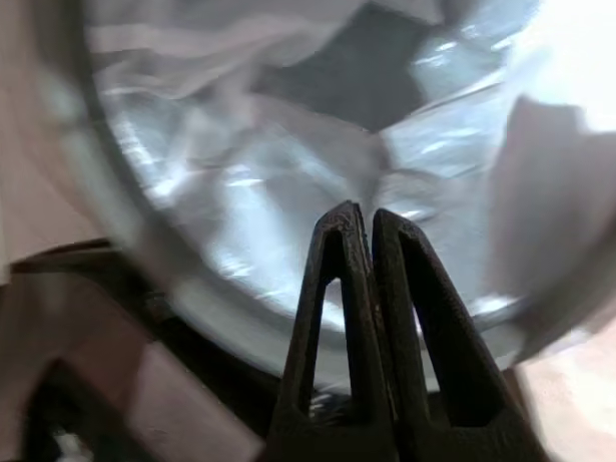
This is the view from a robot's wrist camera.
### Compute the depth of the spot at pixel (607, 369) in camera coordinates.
479mm

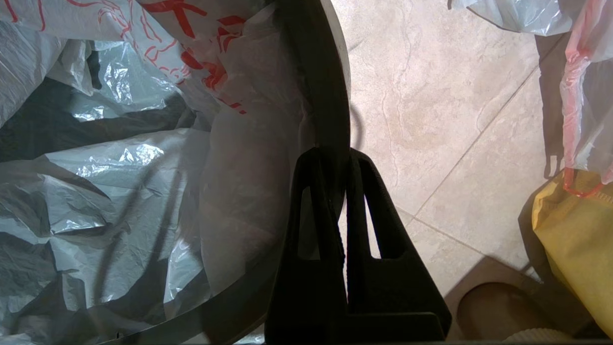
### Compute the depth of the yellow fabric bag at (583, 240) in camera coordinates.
455mm

